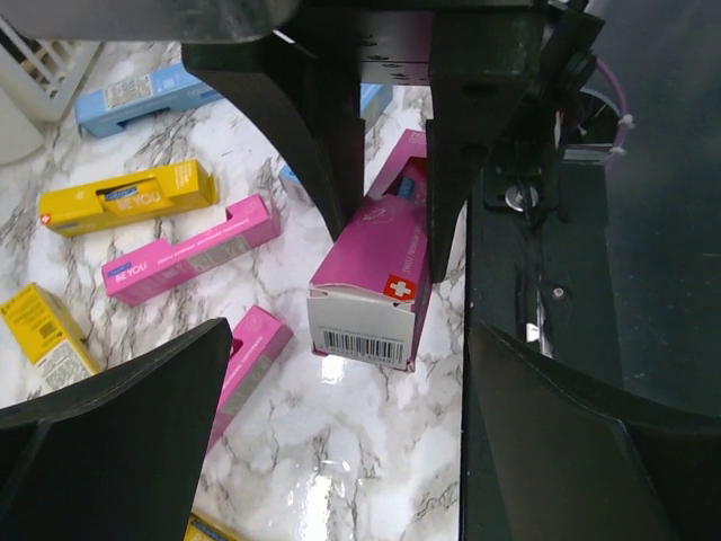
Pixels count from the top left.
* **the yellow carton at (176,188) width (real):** 0.046 meters
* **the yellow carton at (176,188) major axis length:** 0.170 meters
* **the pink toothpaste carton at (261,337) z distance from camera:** 0.358 meters
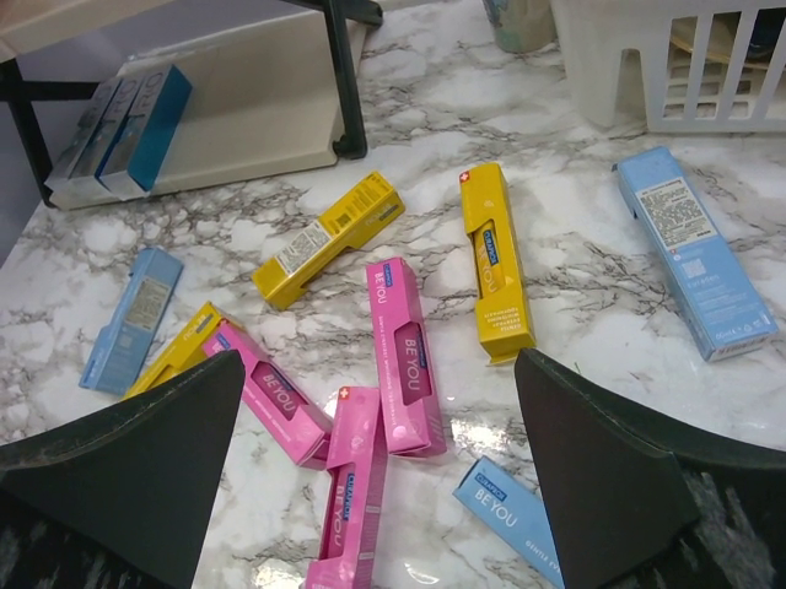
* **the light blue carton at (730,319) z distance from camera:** 0.298 meters
